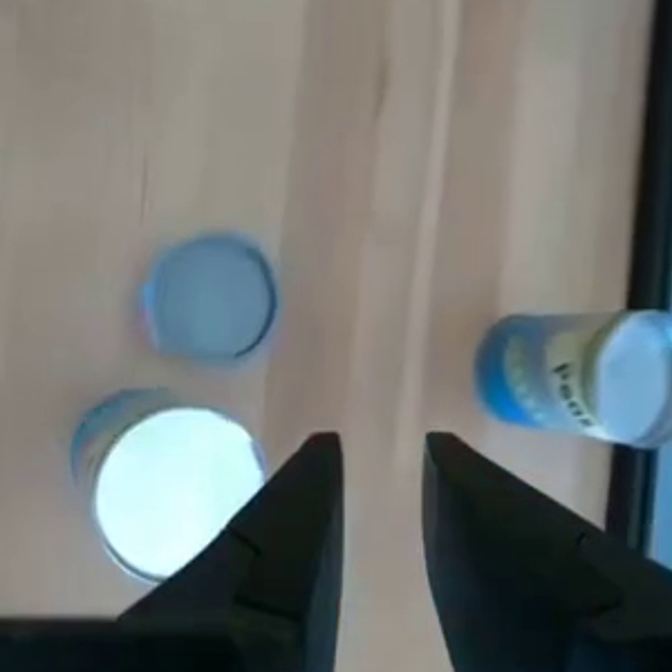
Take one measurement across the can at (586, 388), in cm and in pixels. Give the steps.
True size ≈ 6.1 cm
Endpoints: (586, 314), (586, 435)
Size in the image = 435 - 314 = 121 px
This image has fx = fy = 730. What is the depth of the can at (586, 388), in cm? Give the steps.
Distance = focal length × true size / size in the image = 730 × 6.1 / 121 = 36.8 cm
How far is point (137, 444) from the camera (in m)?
0.269
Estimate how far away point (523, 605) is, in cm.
7.0
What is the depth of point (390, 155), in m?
0.412
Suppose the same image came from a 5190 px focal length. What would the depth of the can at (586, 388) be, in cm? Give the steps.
Distance = focal length × true size / size in the image = 5190 × 6.1 / 121 = 261.6 cm
